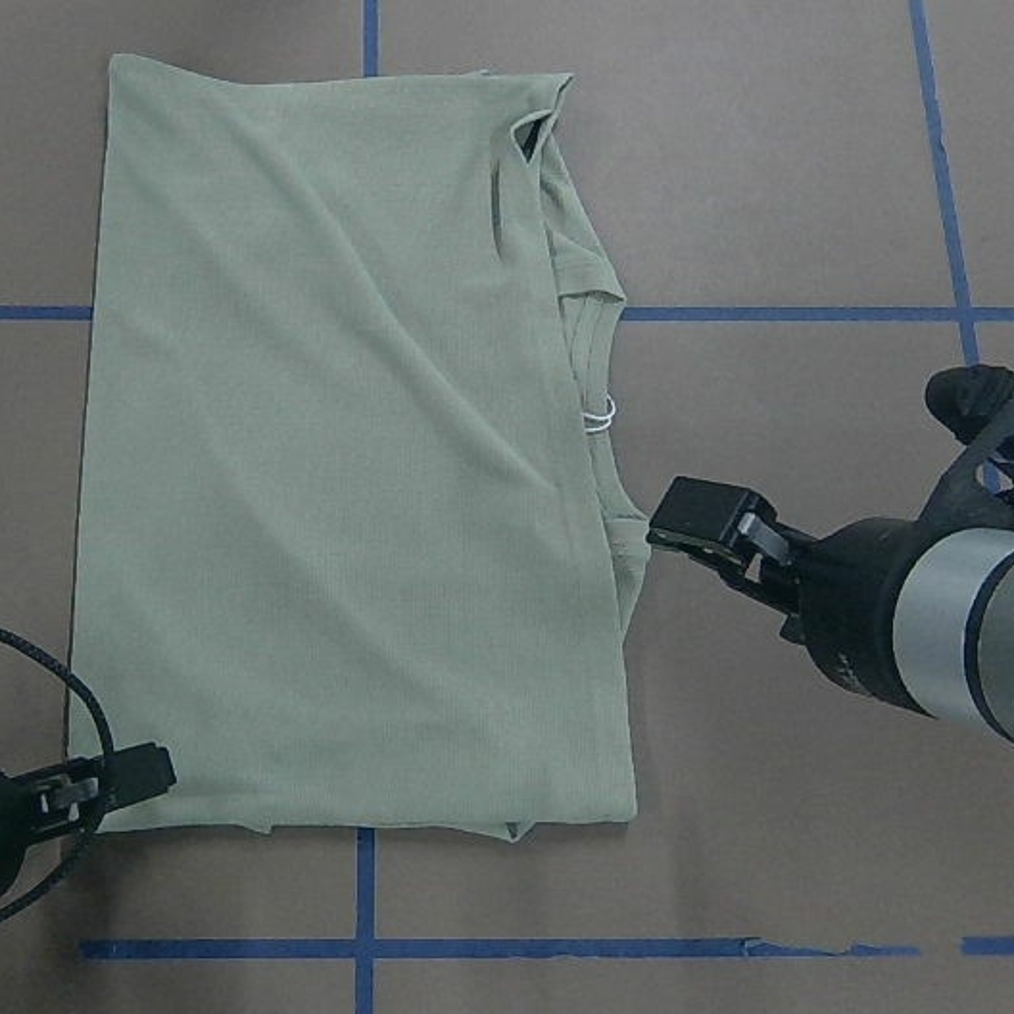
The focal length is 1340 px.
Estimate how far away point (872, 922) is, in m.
0.765
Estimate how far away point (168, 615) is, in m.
0.808
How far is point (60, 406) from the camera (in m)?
0.874
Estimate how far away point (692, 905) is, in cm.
76.7
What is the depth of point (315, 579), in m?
0.812
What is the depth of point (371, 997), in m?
0.749
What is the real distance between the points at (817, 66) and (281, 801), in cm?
64.4
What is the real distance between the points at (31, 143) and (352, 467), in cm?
33.4
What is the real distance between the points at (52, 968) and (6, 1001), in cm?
2.9
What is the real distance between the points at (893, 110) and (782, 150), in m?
0.100
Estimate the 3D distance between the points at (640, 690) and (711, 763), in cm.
5.9
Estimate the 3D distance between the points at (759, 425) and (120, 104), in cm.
49.3
